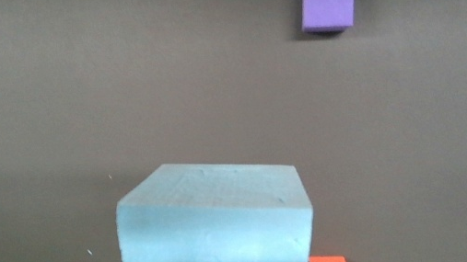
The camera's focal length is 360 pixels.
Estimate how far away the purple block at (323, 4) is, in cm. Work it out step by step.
Real size ≈ 6.5 cm
Edges: (301, 4), (354, 4)
Size in pixels = 354 − 301 = 53 px
Depth = focal length × real size / size in pixels = 360 × 6.5 / 53 = 44.2 cm
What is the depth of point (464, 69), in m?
0.494
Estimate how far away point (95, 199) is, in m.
0.604
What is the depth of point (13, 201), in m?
0.626
